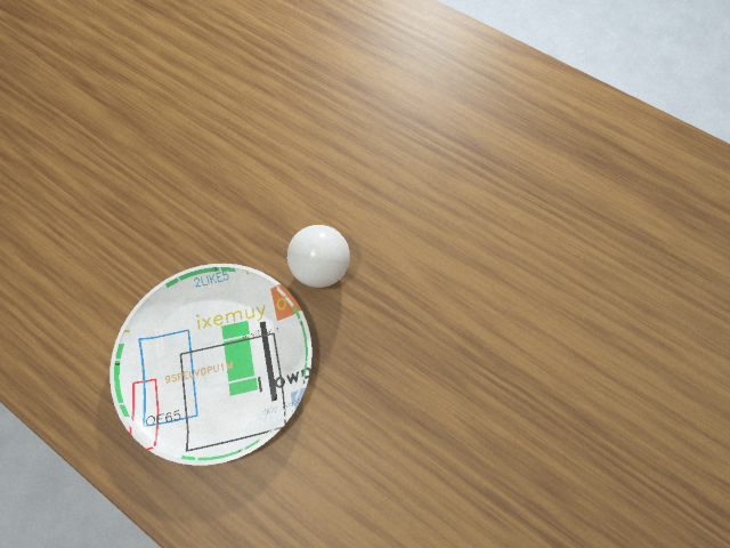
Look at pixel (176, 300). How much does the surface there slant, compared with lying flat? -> Approx. 27 degrees.
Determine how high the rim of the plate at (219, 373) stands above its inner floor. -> Approx. 1.5 centimetres.
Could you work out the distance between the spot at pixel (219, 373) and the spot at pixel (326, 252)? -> Approx. 14.4 centimetres.
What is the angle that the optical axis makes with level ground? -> Approx. 69 degrees.
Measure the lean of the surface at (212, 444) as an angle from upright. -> Approx. 61 degrees.
